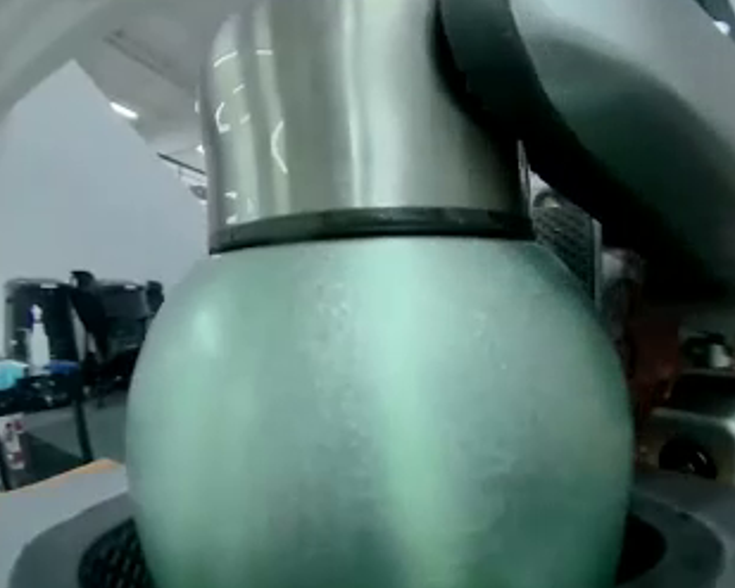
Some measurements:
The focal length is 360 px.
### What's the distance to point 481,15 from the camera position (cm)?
4.6 centimetres

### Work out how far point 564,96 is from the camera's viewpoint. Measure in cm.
5.0 centimetres

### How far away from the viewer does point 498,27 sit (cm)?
4.6 centimetres

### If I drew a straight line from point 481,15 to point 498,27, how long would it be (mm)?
4 millimetres

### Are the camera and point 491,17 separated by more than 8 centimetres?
no

